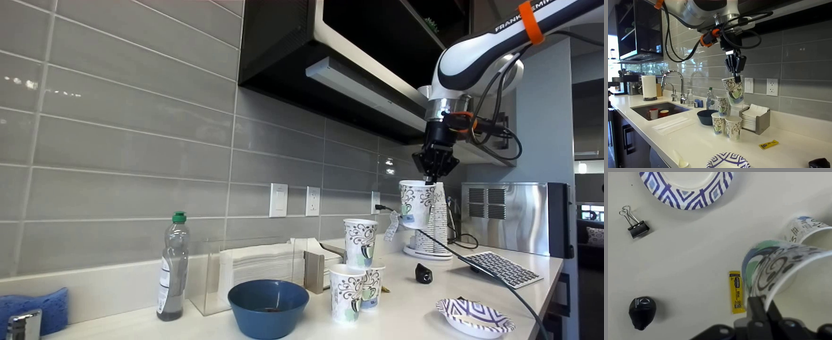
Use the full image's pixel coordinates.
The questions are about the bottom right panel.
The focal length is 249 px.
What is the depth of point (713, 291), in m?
0.54
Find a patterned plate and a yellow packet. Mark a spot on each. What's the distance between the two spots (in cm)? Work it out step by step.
Patterned plate: at (688, 200), depth ≈ 41.0 cm
Yellow packet: at (736, 292), depth ≈ 53.8 cm
Gap across the image ≈ 18.1 cm
Depth gap = 53.8 - 41.0 = 12.8 cm
Distance = √(gap across the image² + depth gap²) = √(18.1² + 12.8²) = 22.2 cm
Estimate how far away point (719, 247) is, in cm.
48.5
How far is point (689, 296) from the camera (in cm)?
54.7
